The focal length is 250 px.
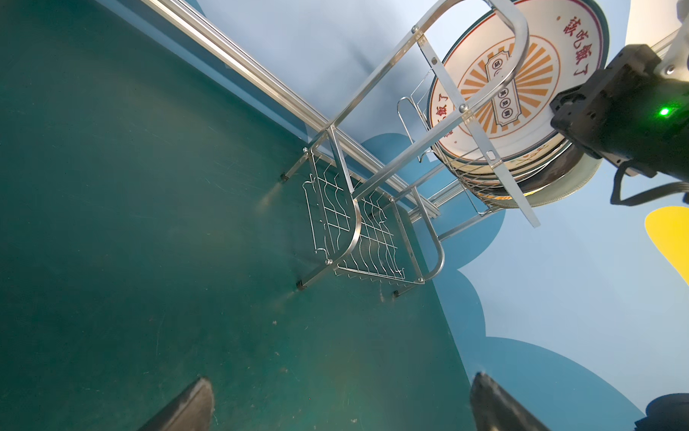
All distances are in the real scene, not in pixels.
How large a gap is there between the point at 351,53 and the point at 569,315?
0.788 meters

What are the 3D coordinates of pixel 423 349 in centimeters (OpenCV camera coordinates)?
(19.0, 30.1, 59.3)

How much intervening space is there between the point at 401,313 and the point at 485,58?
48.4 centimetres

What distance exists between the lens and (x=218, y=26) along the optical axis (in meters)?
0.478

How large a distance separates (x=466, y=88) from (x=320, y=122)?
32.2cm

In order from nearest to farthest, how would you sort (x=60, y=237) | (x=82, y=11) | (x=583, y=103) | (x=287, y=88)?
1. (x=583, y=103)
2. (x=60, y=237)
3. (x=82, y=11)
4. (x=287, y=88)

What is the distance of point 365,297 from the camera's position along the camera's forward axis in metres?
0.529

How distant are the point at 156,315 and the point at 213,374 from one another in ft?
0.277

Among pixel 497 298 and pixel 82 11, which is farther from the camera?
pixel 497 298

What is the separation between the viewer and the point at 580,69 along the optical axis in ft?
0.942

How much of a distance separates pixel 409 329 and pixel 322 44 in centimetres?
60.4

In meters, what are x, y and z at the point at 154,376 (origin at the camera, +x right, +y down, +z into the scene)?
(-0.183, 0.144, 0.232)

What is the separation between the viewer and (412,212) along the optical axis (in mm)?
950

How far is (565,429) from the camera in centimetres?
57.5

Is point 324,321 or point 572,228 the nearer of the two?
point 324,321

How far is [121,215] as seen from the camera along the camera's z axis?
28.4 cm

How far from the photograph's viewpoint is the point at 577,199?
2.282 ft

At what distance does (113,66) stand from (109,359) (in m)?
0.369

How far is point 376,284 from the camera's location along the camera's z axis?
580mm

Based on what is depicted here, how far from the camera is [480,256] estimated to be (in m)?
0.808

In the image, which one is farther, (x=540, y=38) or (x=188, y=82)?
(x=188, y=82)

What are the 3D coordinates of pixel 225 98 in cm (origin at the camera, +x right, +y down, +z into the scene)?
(-23.3, -21.0, 51.4)

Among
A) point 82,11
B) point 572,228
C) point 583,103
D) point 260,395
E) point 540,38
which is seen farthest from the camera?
point 572,228
